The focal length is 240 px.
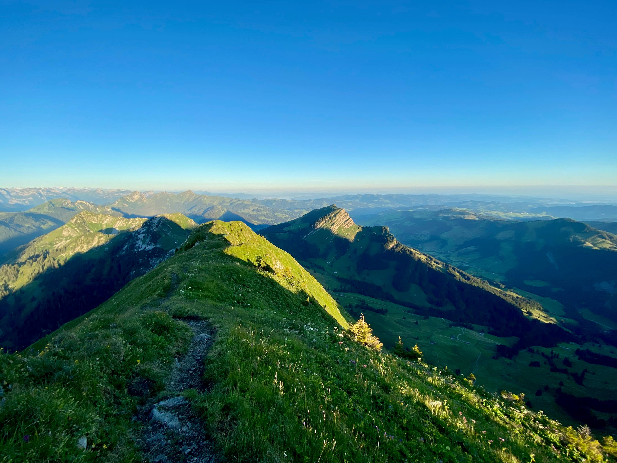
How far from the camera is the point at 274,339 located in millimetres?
11438

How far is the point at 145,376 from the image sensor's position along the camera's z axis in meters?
8.14

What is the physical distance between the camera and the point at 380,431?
21.2ft

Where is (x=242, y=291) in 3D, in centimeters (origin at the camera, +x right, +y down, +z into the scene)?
(-839, 761, 3002)

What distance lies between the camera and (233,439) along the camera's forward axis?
514 centimetres

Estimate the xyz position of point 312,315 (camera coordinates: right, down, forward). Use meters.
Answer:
(0.60, 12.94, 36.16)

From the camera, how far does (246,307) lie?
83.2 ft

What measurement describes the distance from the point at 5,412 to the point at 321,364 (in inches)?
343

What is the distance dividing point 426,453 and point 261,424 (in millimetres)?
4595

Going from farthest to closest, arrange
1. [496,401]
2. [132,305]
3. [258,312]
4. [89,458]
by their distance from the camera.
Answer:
[132,305]
[258,312]
[496,401]
[89,458]

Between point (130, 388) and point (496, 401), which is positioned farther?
point (496, 401)

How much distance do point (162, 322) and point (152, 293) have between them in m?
17.7

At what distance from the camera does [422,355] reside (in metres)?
17.2

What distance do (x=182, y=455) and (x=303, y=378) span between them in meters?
3.80

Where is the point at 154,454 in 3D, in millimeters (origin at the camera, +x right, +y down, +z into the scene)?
(-3438, 4991, 5266)

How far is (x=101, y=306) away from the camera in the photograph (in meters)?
55.3

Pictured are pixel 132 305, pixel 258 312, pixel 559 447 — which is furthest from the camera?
pixel 132 305

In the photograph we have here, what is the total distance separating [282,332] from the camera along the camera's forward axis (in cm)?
1433

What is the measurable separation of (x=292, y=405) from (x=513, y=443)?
8003 mm

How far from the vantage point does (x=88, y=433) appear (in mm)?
4762

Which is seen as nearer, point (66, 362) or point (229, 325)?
point (66, 362)

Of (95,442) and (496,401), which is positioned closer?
(95,442)

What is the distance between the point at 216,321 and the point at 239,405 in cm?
940
